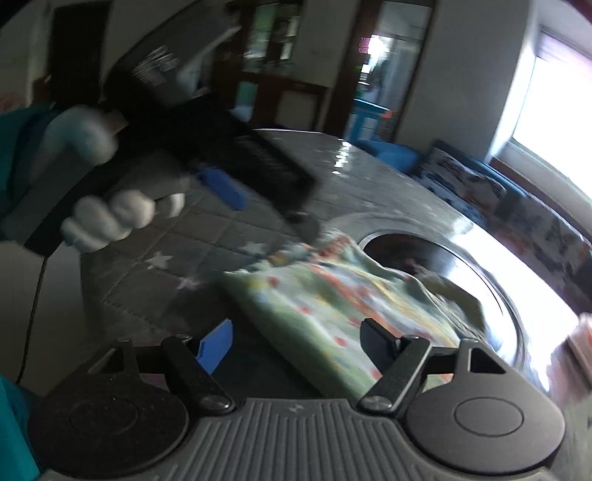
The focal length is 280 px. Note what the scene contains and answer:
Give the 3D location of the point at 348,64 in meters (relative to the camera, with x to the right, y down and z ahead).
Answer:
(0.526, -1.883, 2.209)

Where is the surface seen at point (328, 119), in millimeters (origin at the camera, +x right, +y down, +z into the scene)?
(346, -1416, 2600)

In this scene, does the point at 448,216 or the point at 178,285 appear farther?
the point at 448,216

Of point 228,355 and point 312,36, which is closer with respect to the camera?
point 228,355

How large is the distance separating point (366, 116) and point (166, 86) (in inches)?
141.64

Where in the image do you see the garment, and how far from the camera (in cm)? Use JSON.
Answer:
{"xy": [343, 300], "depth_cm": 22.2}

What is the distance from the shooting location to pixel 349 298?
0.225 m

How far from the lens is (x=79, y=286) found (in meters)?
0.180

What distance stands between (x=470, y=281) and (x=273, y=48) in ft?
12.582

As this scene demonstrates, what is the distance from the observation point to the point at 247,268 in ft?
0.787

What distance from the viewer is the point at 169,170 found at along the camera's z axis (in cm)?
15.4

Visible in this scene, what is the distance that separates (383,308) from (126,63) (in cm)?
25.3

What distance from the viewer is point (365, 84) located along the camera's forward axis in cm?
336.5

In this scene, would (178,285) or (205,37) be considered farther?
(178,285)

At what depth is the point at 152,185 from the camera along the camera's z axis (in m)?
0.153

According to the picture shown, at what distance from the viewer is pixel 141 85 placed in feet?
0.358

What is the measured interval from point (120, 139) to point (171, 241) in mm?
140

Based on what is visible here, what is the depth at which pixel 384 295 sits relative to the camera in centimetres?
23.9
